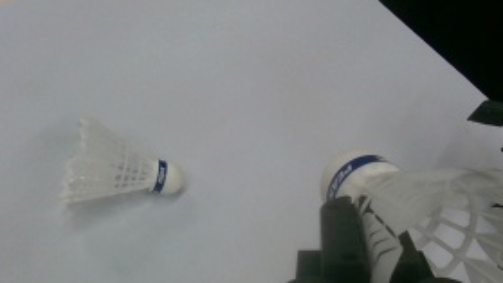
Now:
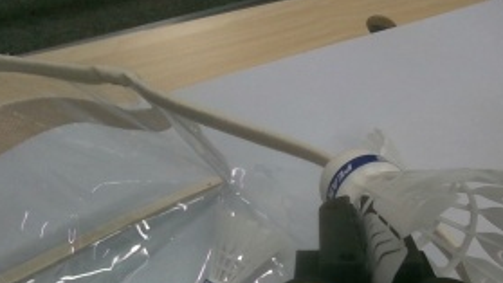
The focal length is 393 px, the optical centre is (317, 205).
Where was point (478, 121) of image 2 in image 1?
[256, 71]
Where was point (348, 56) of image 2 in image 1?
[48, 13]
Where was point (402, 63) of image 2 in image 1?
[139, 12]
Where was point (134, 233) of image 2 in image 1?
out of view
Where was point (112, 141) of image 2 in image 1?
out of view
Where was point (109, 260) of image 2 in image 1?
out of view
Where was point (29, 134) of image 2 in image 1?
out of view
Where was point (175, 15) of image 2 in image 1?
out of view
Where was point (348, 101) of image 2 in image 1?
[56, 80]
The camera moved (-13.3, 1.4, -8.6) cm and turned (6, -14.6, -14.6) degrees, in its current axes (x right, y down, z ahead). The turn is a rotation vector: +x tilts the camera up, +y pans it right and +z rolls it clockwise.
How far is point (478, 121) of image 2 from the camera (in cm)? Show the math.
Same point in image 1: (256, 71)
Lens distortion: small
Without the rotation = (256, 71) rotated by (-6, 14.6, 14.6) degrees = (386, 117)
Disparity in x = 386 − 478 = -92 px
Pixels from centre = 386 − 317 = 69 px
Depth = (focal length × move right − pixels from centre × move ahead) / disparity = (393 × (-13.3) − 69 × (-8.6)) / (-92) = (-5226.9 − (-593.4)) / (-92) = -4633.5 / (-92) = 50.4 cm
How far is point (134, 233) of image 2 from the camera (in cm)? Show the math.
Same point in image 1: out of view, so can't triangulate
Depth by eye ≈ 33.0 cm
